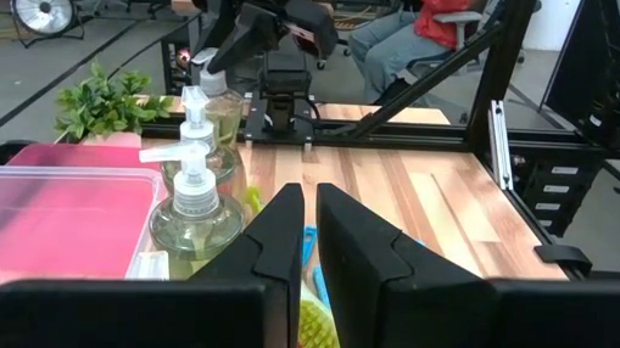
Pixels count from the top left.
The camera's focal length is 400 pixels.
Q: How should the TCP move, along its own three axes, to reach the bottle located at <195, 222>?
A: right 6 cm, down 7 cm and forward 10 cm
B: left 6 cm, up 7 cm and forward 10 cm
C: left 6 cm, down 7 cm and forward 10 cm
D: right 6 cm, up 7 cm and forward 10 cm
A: C
